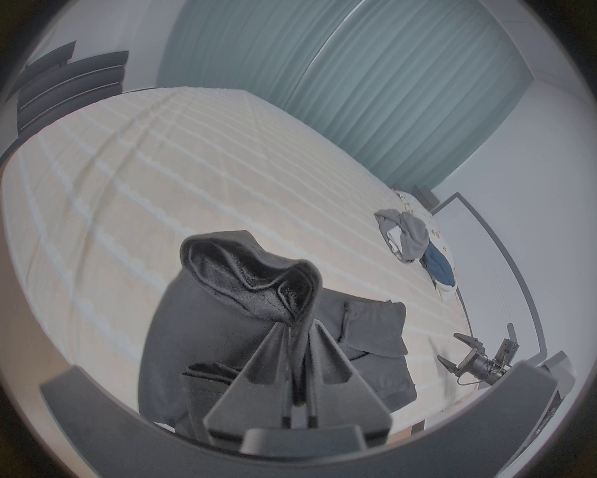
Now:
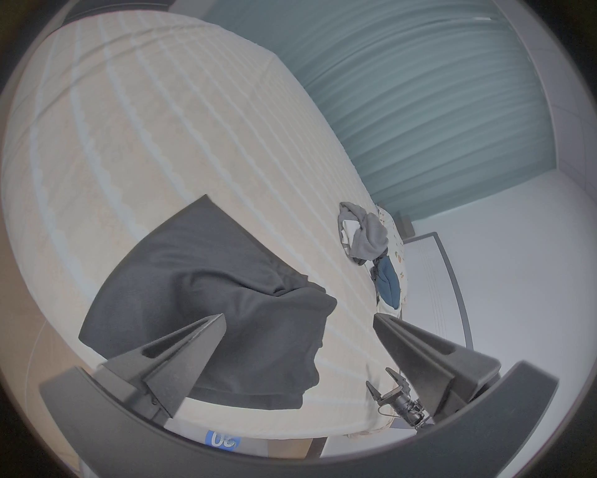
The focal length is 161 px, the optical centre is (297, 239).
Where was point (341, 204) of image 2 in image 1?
[376, 215]
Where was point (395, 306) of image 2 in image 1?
[452, 283]
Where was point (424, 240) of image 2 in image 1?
[450, 204]
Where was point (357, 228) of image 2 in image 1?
[400, 233]
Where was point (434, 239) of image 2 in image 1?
[459, 200]
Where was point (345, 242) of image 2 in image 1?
[395, 250]
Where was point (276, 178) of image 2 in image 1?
[331, 229]
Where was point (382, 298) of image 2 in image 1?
[438, 281]
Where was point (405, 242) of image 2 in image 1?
[433, 213]
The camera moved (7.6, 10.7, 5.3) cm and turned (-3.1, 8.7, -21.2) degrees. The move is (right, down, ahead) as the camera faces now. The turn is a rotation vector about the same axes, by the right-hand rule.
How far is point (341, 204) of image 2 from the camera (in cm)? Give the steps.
Same point in image 1: (376, 215)
Lens distortion: too large to triangulate
Depth by eye ≈ 59.3 cm
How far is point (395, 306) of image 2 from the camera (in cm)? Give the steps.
Same point in image 1: (452, 283)
Lens distortion: too large to triangulate
Depth by eye ≈ 57.8 cm
